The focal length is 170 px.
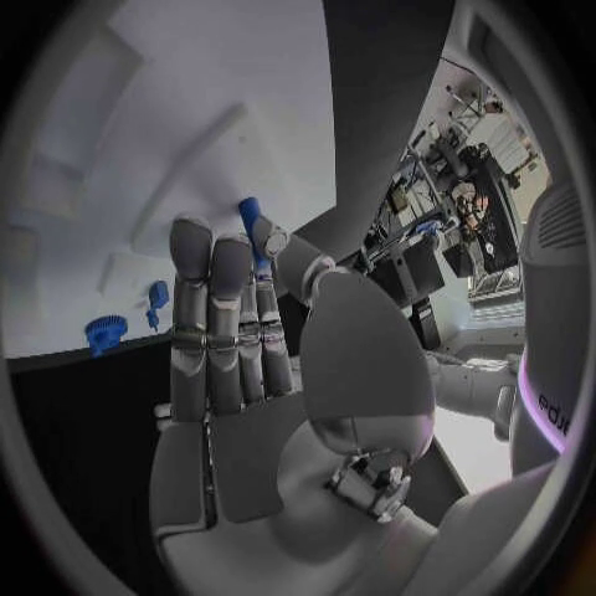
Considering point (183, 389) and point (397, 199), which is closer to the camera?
point (183, 389)

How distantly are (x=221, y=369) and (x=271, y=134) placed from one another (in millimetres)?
112

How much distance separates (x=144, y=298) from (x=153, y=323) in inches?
1.03

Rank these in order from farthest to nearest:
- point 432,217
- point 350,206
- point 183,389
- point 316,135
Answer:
point 432,217 → point 350,206 → point 316,135 → point 183,389

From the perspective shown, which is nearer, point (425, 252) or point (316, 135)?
point (316, 135)

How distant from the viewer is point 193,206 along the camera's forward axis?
3.81 inches

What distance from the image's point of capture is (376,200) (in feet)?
0.83

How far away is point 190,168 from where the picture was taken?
7.3 cm

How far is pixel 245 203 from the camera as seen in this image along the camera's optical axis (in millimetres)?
118

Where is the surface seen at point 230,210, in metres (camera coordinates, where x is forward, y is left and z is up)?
(0.123, 0.051, 0.056)

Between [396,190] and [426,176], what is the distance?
0.24m

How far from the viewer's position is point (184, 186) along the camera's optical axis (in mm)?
80

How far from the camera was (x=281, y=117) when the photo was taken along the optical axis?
7.6 cm

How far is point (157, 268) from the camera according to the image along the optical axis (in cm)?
12.7

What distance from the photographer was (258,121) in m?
0.07

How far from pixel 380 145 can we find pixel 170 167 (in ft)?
0.59

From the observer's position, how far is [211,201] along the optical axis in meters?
0.10

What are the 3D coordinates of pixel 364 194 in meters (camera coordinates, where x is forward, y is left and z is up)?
(0.215, -0.104, 0.121)

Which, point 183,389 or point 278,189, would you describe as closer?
point 183,389

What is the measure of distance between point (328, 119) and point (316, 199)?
0.290 feet

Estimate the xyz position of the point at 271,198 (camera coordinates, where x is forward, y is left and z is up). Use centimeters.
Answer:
(13.8, 1.9, 7.1)

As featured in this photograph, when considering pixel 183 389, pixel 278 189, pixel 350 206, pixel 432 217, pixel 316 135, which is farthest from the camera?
pixel 432 217

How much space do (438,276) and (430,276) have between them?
0.07 metres
